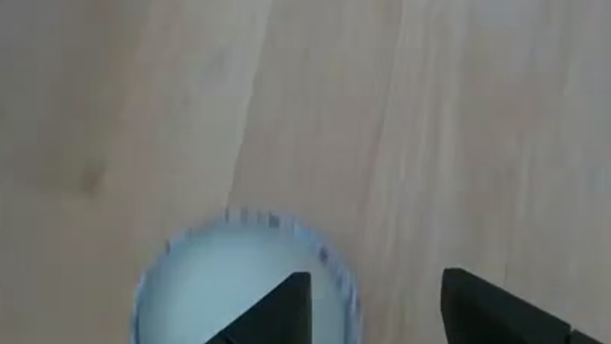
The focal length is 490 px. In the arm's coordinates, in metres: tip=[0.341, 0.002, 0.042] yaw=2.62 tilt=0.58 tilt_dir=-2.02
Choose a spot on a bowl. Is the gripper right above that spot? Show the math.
Bowl: pixel (205, 301)
Where the gripper would land: (367, 295)
Gap right in the picture ≈ -0.043 m
Gap up in the picture ≈ -0.003 m
Picture right, in the arm's axes = (cos(yaw), sin(yaw)) = (cos(2.62), sin(2.62)) = (-0.867, 0.498)
Picture up, in the arm's axes = (-sin(yaw), cos(yaw)) = (-0.498, -0.867)
Move = gap right × picture right + gap up × picture up = -0.043 × (-0.867, 0.498) + (-0.003) × (-0.498, -0.867) = (0.039, -0.019) m
New position = tip + move = (0.341, 0.002) + (0.039, -0.019) = (0.380, -0.017) m
Distance to move = √(0.039² + (-0.019)²) = 0.043 m
Lined up (within 0.02 m)? 0.043 ≥ 0.02, so no
